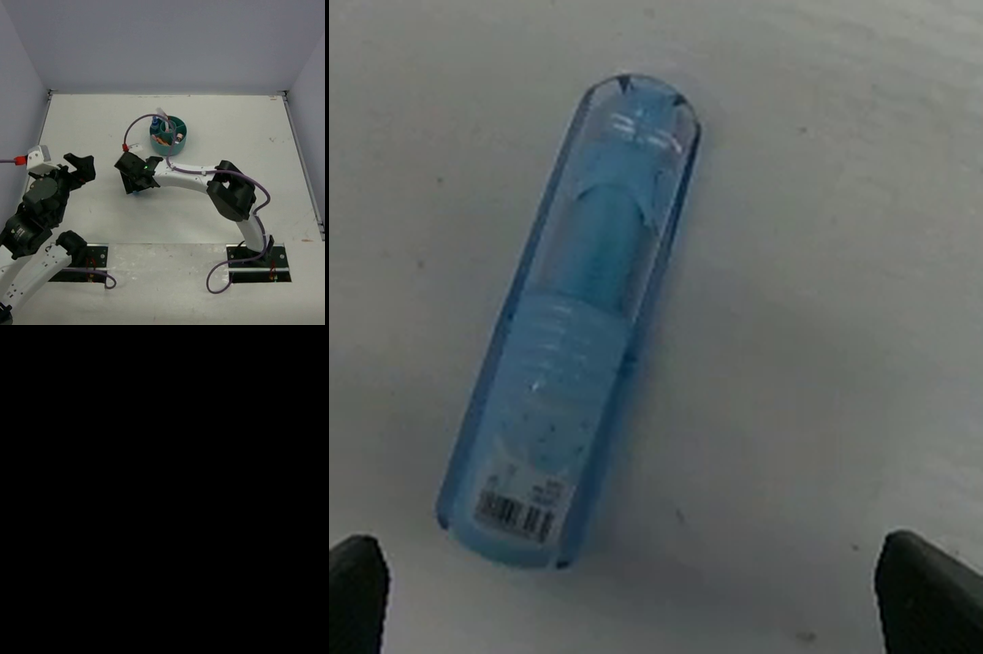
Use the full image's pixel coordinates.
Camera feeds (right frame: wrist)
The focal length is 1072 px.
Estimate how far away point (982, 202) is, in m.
0.18
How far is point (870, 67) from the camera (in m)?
0.17
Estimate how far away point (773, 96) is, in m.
0.17
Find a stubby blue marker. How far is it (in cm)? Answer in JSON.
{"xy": [574, 332], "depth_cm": 17.3}
